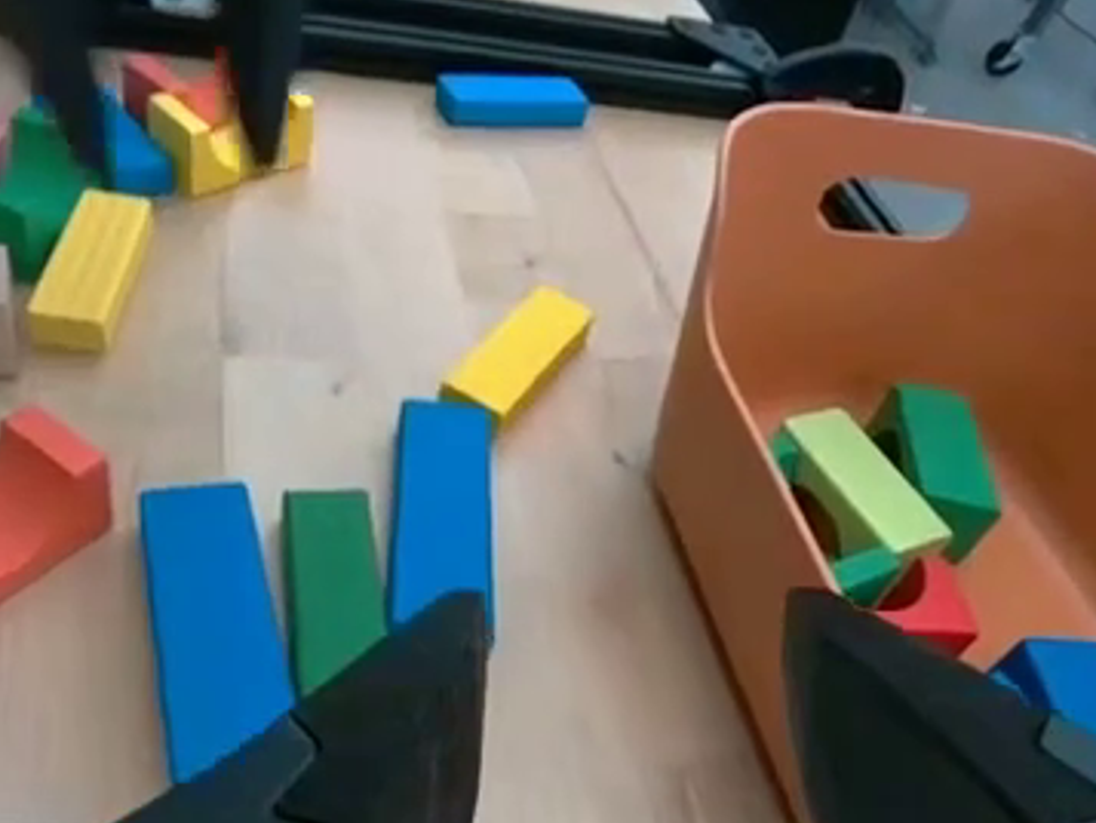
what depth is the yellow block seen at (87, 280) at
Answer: around 31.9 cm
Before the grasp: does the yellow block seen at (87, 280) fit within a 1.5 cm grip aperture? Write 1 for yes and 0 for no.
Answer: 0
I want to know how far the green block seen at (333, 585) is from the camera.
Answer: around 26.5 cm
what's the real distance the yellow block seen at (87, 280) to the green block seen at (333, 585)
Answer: around 13.9 cm
